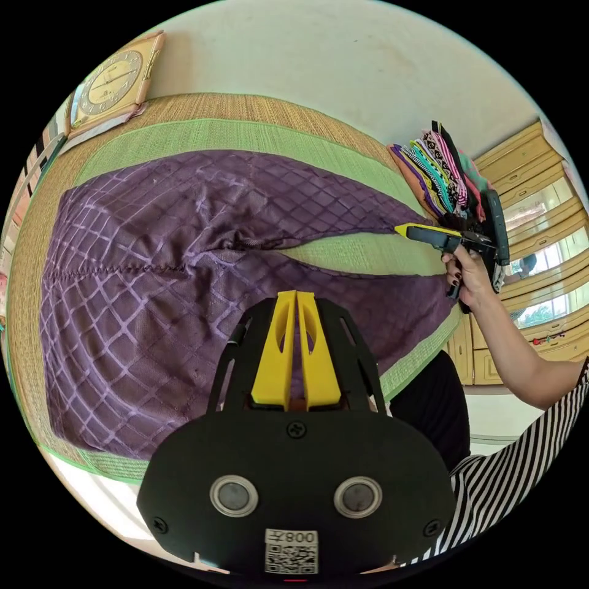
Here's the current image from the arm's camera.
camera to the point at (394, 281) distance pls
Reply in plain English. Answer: 34.9 cm or so.
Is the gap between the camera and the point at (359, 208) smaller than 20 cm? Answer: No
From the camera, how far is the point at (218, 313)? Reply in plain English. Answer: Close to 19.7 cm.
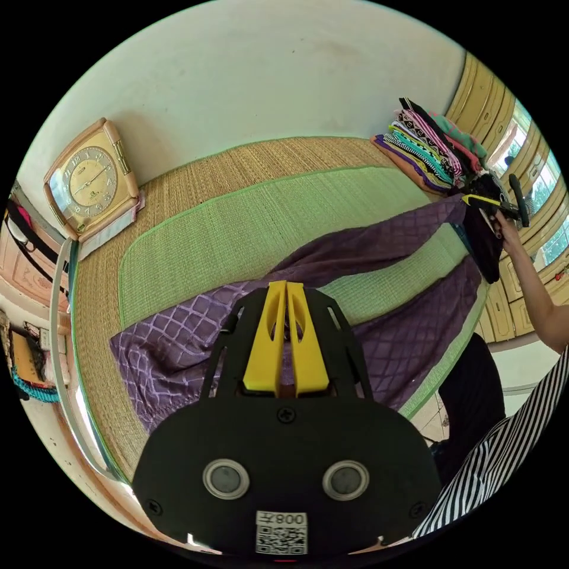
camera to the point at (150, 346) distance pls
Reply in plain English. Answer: 25.5 cm or so.
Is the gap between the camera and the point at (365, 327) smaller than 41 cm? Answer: Yes
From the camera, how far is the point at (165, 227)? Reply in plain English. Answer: Close to 37.4 cm.
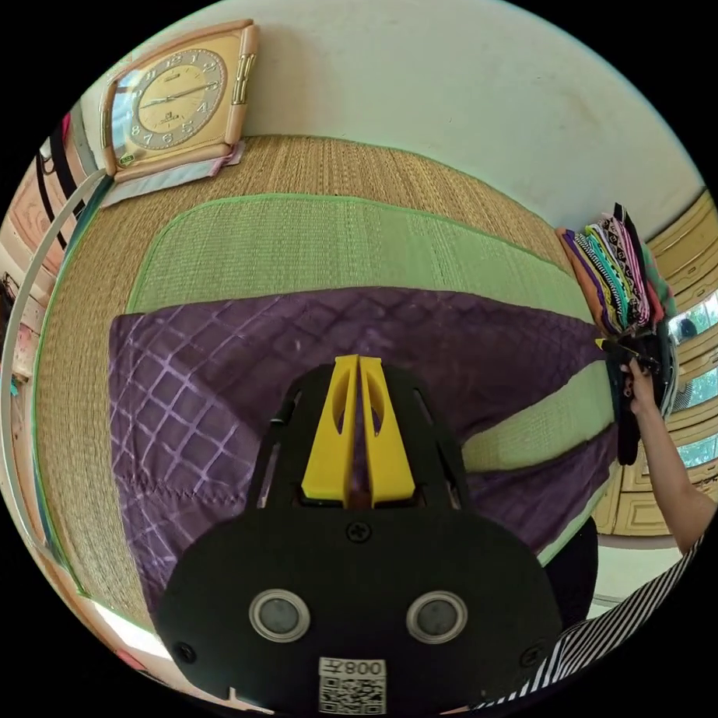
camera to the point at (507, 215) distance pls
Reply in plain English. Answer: 47.8 cm or so.
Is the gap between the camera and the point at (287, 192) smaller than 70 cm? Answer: Yes
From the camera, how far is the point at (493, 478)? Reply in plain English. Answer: Close to 23.9 cm.
